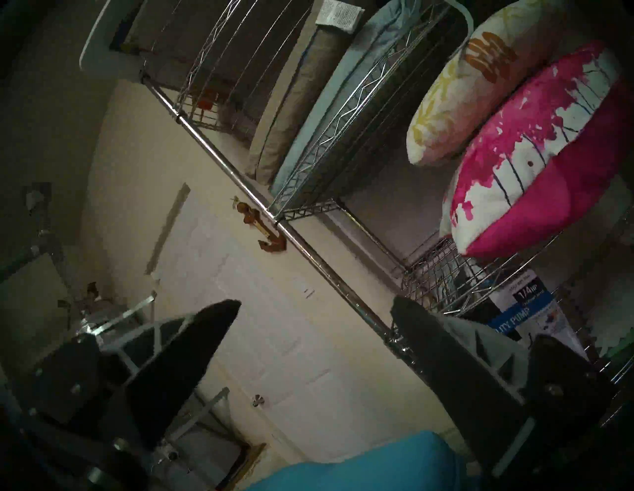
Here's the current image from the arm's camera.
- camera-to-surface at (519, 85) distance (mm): 260
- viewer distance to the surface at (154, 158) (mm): 1355
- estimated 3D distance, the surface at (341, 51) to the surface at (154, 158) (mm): 1407
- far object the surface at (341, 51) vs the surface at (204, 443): surface at (204, 443)
